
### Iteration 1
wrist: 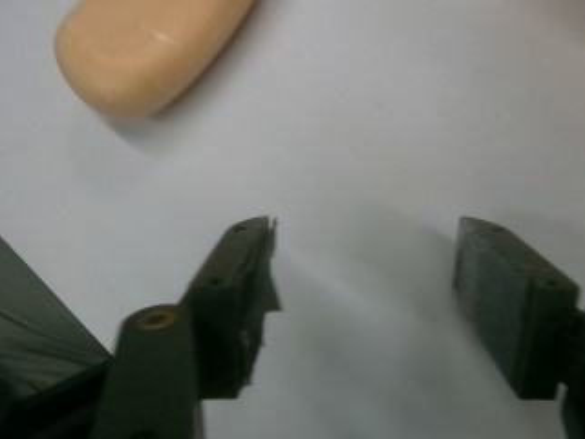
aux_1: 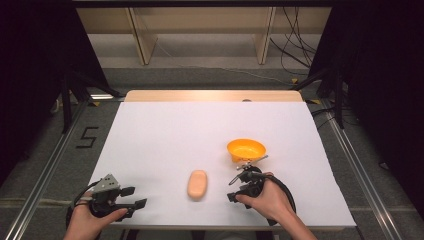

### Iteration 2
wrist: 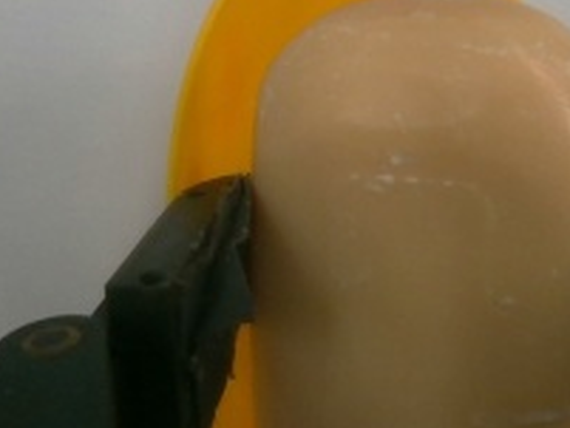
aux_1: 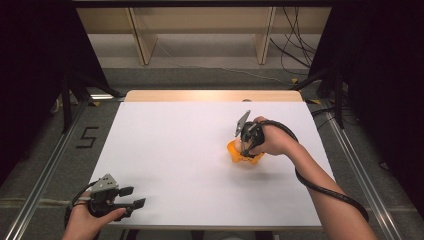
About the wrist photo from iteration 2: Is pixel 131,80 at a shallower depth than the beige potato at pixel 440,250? No
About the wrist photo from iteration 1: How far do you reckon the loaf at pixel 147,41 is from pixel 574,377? They're about 143 mm apart.
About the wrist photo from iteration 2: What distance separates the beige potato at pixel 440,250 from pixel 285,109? It's about 29 mm.
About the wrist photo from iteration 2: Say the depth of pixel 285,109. Roughly 85 mm from the viewpoint.
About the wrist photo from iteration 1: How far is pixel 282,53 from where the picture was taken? Roughly 142 mm from the viewpoint.
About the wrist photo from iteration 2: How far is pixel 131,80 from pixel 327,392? Just about 98 mm.
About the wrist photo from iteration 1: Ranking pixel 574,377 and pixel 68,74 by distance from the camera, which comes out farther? It would be pixel 68,74.
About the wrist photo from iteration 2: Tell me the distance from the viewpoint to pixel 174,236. Roughly 80 mm.
